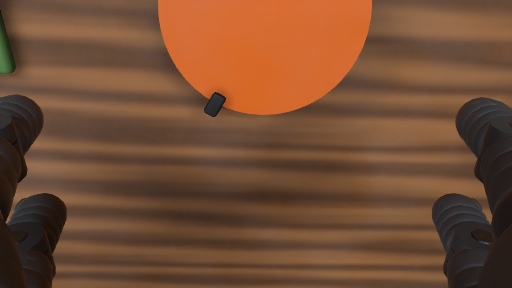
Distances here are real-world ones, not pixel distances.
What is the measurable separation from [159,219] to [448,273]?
9.69 inches

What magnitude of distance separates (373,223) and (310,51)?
7.04 inches

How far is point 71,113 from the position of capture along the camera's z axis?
277mm

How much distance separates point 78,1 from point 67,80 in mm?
53

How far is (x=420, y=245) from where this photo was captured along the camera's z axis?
1.114ft

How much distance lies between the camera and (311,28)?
0.204 meters

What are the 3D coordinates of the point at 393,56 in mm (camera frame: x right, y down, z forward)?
(91, -58, 262)

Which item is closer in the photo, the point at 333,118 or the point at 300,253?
the point at 333,118

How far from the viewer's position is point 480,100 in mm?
123

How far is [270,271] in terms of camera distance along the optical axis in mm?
350

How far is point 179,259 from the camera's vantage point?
0.342 metres

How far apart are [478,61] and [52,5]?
27.7 cm

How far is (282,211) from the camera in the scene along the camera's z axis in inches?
12.59

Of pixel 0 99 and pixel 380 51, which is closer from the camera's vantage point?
pixel 0 99

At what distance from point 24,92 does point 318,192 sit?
0.224 m

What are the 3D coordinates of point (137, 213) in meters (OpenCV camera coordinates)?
(-0.096, 0.056, 0.318)

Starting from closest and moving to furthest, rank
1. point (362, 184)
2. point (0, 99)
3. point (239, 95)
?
1. point (0, 99)
2. point (239, 95)
3. point (362, 184)

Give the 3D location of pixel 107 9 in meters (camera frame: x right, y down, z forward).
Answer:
(-0.092, -0.084, 0.245)

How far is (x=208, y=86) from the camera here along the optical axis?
0.217 metres

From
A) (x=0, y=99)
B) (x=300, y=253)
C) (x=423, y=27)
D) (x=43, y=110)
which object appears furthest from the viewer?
(x=300, y=253)

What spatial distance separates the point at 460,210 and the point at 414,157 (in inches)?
6.84

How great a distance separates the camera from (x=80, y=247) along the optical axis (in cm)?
33.3

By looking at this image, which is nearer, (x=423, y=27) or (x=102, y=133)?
(x=423, y=27)
